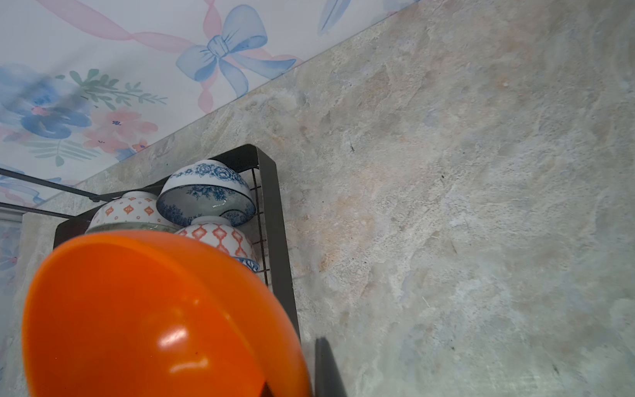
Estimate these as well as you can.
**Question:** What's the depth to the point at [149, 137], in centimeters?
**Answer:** 49.3 cm

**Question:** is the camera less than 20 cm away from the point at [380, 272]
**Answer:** No

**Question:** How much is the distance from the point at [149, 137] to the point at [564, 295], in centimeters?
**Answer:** 63.5 cm

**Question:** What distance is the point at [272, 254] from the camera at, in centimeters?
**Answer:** 27.8 cm

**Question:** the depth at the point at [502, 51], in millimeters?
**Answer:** 317 mm

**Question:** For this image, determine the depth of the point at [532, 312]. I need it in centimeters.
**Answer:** 25.0 cm

